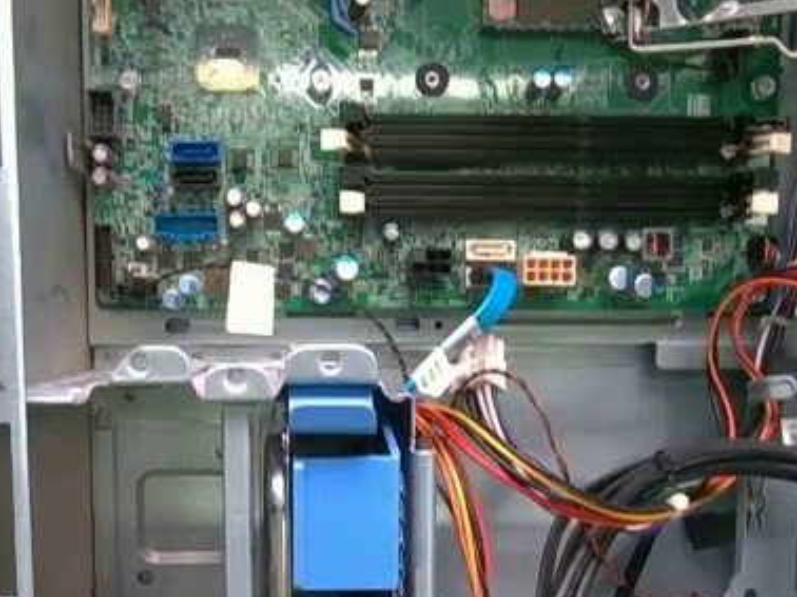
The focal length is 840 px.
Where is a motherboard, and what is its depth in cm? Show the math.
Location: (382, 98)
Endpoints: (85, 105), (776, 105)
Size in pixels = 776 - 85 = 691 px
True size: about 24.7 cm
Distance from the camera = focal length * true size / size in pixels = 840 * 24.7 / 691 = 30.0 cm
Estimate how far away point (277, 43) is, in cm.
29.2
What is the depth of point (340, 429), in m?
0.16
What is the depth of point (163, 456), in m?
0.32
